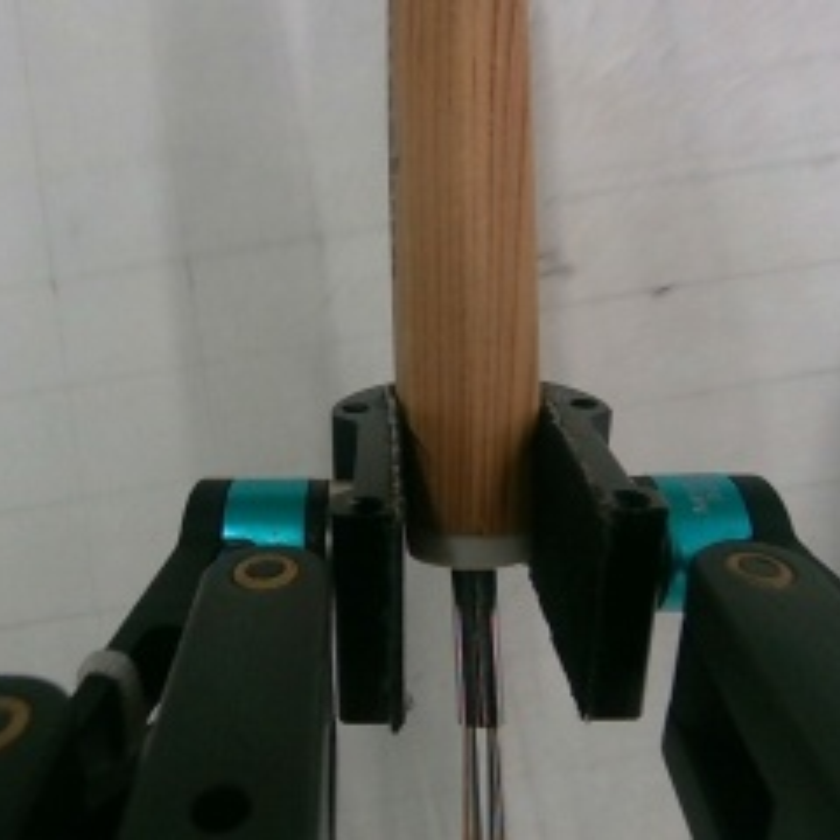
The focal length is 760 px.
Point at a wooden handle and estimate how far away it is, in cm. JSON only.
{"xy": [460, 40], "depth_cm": 8.3}
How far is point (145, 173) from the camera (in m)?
0.136
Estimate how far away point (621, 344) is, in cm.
13.3
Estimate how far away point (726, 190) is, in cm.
13.7
